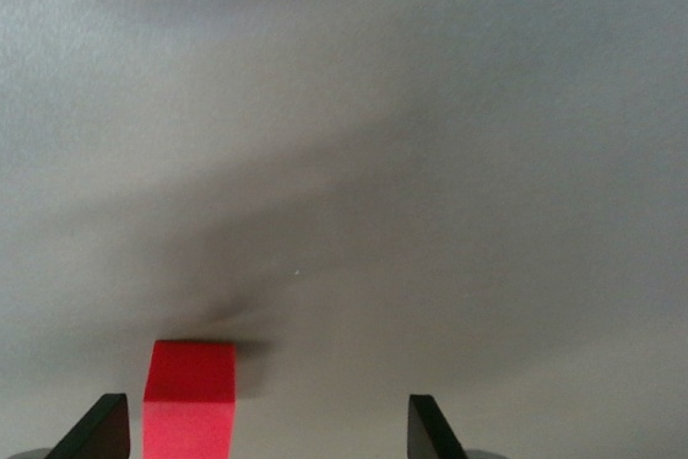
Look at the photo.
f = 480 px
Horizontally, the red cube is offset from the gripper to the left.
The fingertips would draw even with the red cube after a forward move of 2.2cm.
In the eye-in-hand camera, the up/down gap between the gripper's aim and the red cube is 0.5cm up.
